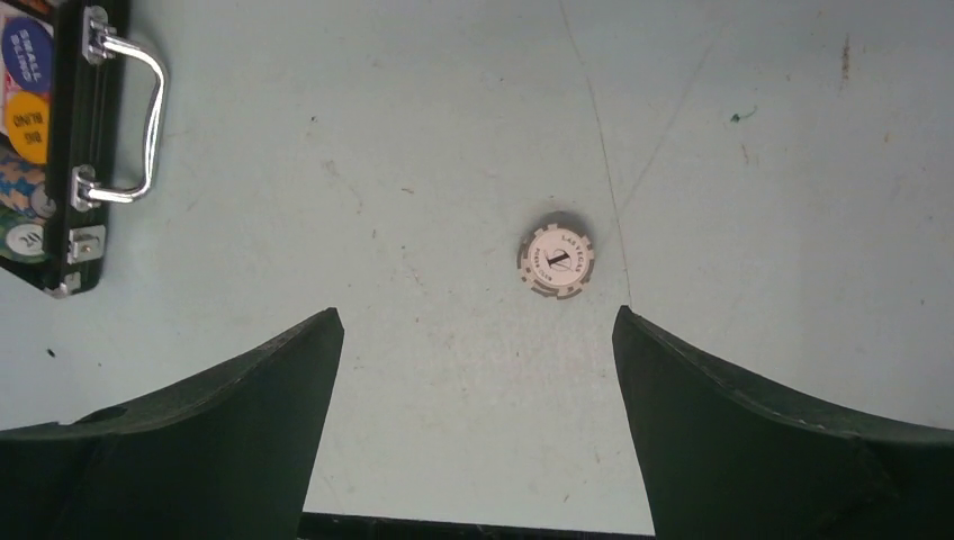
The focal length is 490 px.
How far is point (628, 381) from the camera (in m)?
0.137
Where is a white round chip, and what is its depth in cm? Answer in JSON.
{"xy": [555, 259], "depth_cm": 27.4}
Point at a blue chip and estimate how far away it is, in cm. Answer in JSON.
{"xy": [28, 42], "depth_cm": 32.1}
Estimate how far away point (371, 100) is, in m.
0.293
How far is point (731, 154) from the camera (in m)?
0.244
